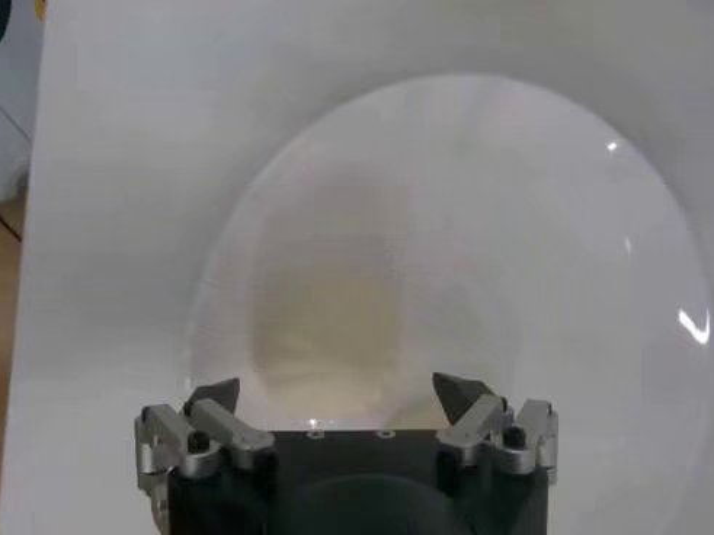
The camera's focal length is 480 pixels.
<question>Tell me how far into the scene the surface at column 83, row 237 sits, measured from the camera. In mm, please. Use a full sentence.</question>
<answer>The camera sees the surface at column 83, row 237 at a depth of 237 millimeters.</answer>
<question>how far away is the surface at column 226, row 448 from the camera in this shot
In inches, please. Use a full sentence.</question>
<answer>The surface at column 226, row 448 sits 5.9 inches from the camera.</answer>
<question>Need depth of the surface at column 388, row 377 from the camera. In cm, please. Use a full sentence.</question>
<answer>The depth of the surface at column 388, row 377 is 27.7 centimeters.</answer>
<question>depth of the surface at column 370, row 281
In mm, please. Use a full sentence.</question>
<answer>The surface at column 370, row 281 sits 271 millimeters from the camera.</answer>
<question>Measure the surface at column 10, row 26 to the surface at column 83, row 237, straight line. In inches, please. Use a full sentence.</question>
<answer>Going straight from the surface at column 10, row 26 to the surface at column 83, row 237 covers 26.0 inches.</answer>
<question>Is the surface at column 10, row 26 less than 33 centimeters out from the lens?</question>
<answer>No.</answer>
